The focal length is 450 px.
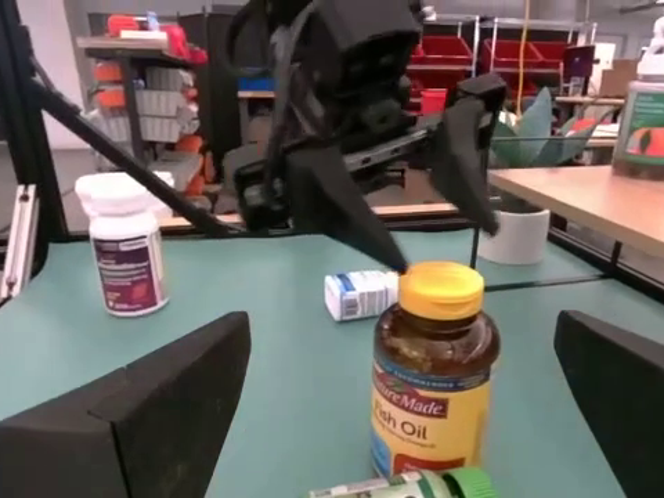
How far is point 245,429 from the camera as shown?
326 mm

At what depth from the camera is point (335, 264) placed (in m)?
0.594

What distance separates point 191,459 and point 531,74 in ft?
13.946

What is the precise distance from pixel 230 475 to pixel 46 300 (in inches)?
13.53

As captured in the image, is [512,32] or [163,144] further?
[512,32]

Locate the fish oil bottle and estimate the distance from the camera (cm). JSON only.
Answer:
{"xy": [429, 367], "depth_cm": 22.7}

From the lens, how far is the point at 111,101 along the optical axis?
2356mm

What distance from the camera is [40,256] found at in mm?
601

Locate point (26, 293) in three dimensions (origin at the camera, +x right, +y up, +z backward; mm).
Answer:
(-345, -51, -523)

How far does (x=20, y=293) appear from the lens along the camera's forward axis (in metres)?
0.523

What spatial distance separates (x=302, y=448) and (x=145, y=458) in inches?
10.43

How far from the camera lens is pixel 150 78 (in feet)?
8.412

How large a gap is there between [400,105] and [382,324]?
134mm

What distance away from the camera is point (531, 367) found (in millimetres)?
386

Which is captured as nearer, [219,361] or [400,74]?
[219,361]

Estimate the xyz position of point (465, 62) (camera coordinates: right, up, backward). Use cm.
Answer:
(119.0, 165.6, -389.1)

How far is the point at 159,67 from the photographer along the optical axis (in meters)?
2.579
